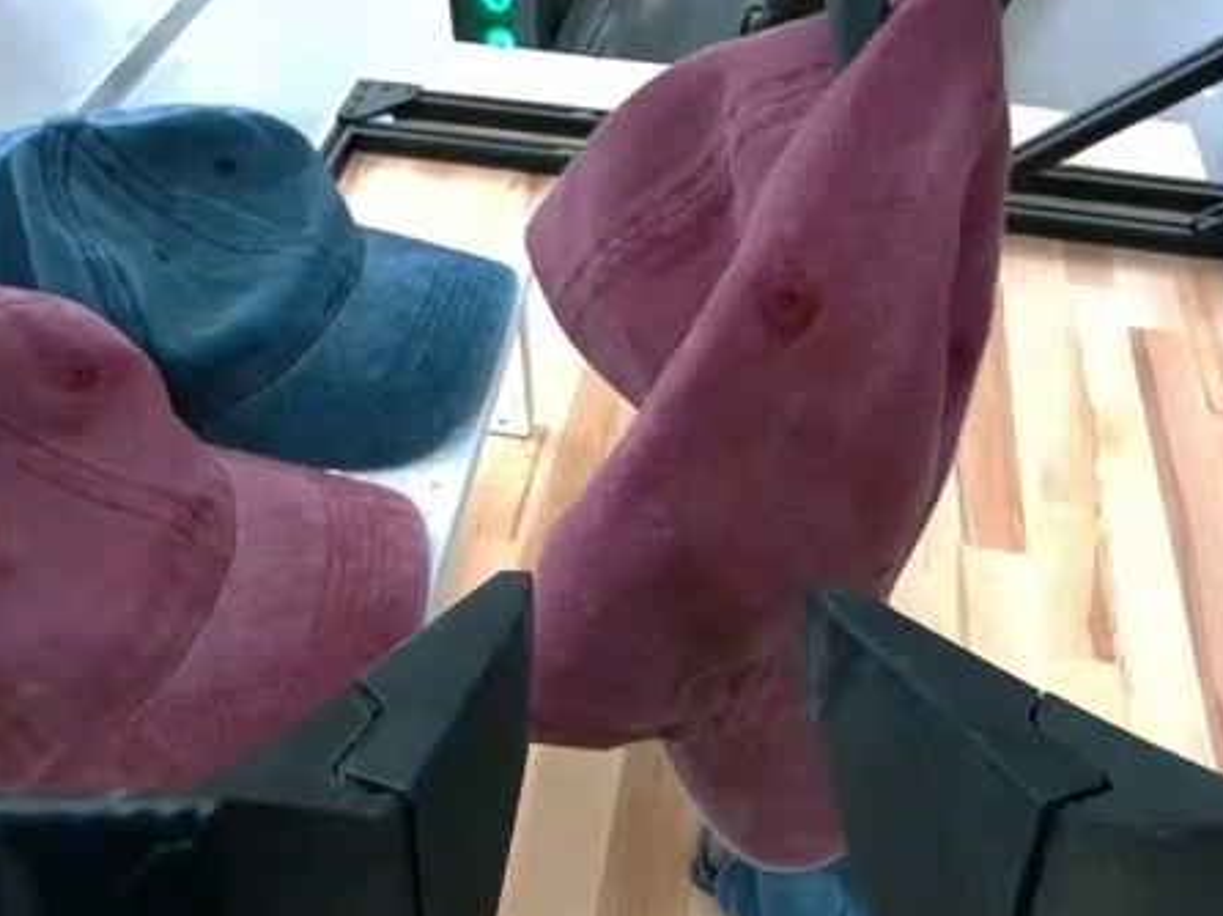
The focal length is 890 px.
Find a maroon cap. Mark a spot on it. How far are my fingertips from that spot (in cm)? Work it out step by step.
Where the fingertips would meet: at (675, 633), depth ≈ 11.0 cm
Maroon cap: at (766, 231), depth ≈ 13.3 cm
Forward = object depth − fingertip depth = 13.3 − 11.0 = 2.3 cm
Right of the fingertips ≈ 1.6 cm
Down from the fingertips ≈ -5.6 cm
Straight-line distance = √(forward² + right² + down²) = √(2.3² + 1.6² + (-5.6)²) = 6.3 cm
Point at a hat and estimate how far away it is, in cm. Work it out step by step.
Position in the image: (316, 322)
Edge pixels: (15, 131), (466, 425)
Apparent size = √((466 − 15)² + (425 − 131)²) = 538 px
True size ≈ 22.1 cm
Depth = focal length × true size ÷ apparent size = 890 × 22.1 ÷ 538 = 36.6 cm
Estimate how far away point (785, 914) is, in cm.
37.4
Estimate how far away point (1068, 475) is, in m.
0.584
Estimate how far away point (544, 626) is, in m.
0.139
